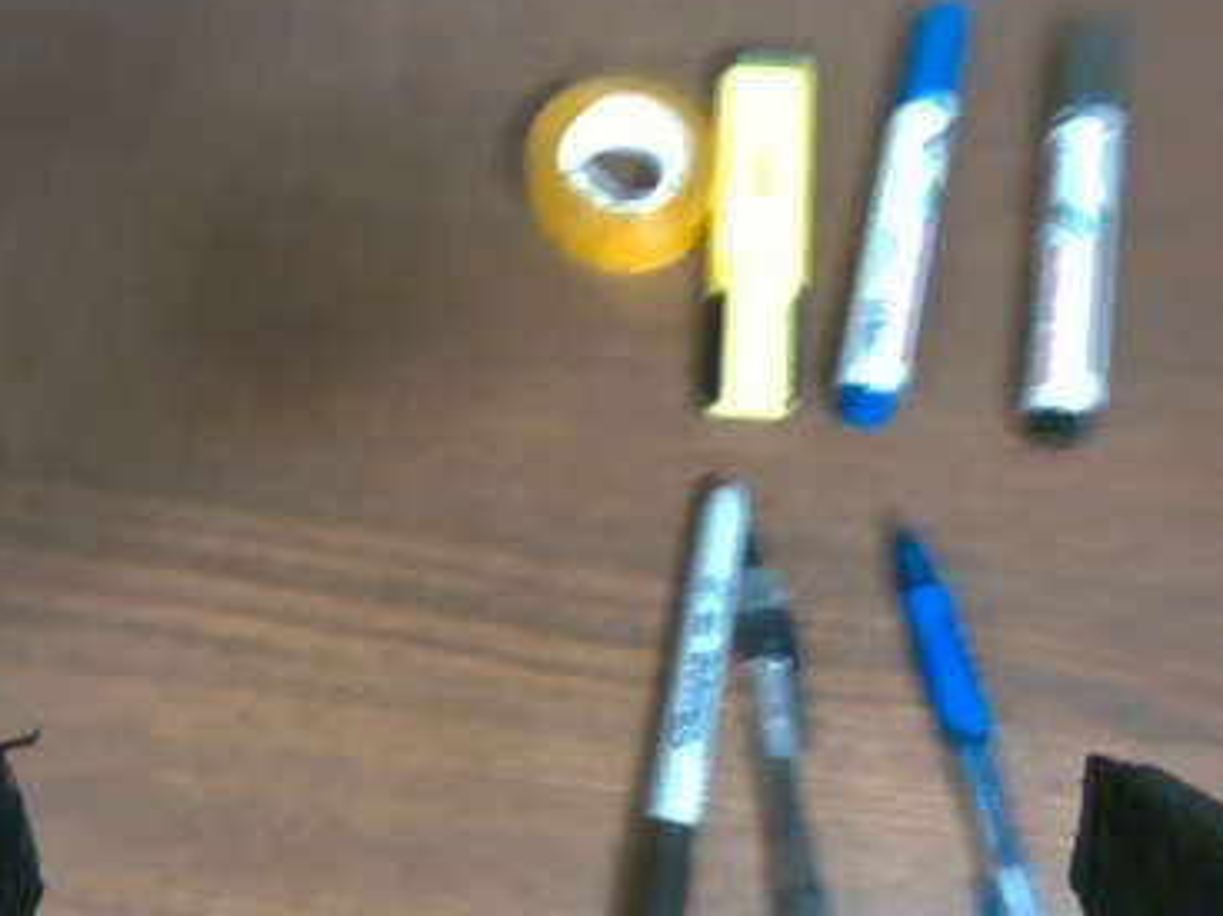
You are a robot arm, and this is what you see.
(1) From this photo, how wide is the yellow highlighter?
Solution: 1.1 inches
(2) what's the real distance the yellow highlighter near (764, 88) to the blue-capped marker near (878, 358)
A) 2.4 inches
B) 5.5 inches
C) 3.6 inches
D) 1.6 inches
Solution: C
